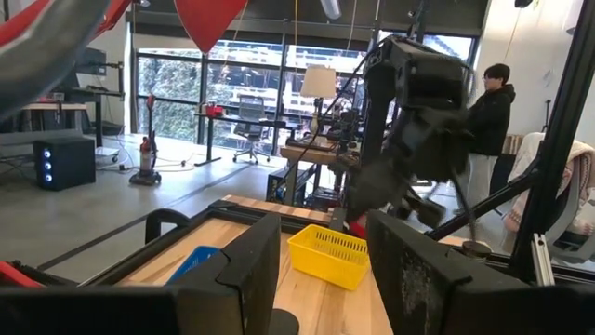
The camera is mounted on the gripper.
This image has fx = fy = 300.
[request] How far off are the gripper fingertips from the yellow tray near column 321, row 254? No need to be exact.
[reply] 18 in
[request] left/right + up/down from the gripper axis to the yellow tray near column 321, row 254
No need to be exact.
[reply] 1 in right, then 11 in down
